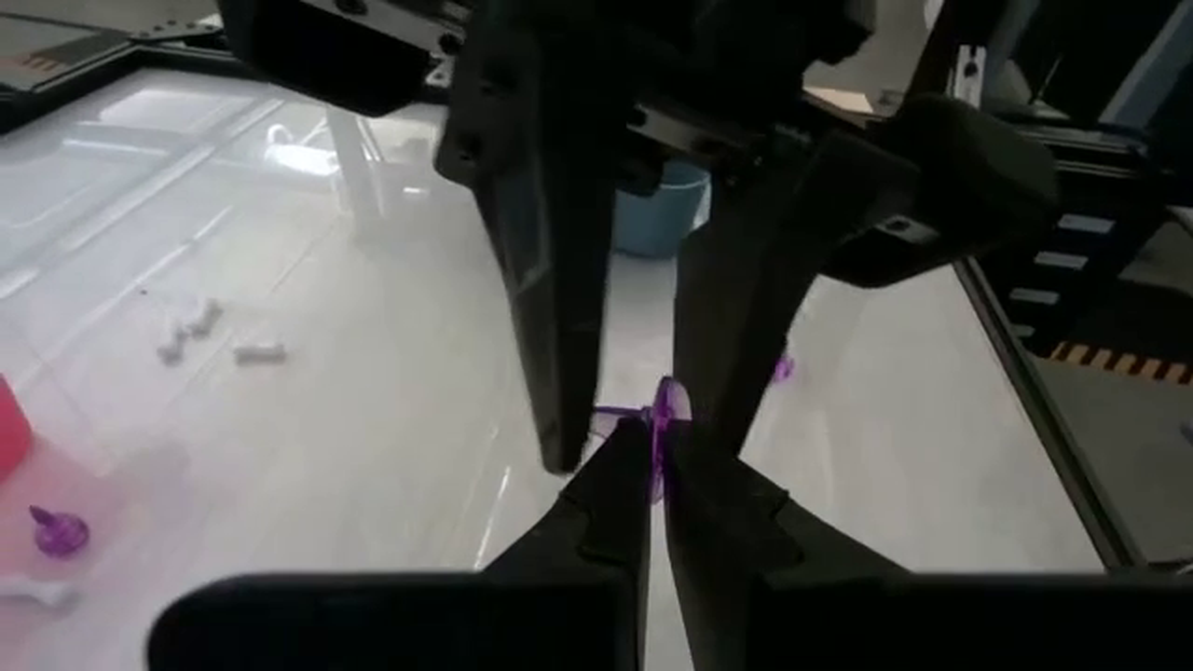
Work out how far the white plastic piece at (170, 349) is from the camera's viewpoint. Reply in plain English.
The camera sees the white plastic piece at (170, 349) at a depth of 31 centimeters.
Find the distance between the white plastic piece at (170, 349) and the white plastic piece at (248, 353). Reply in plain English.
distance from the white plastic piece at (170, 349) to the white plastic piece at (248, 353) is roughly 4 centimeters
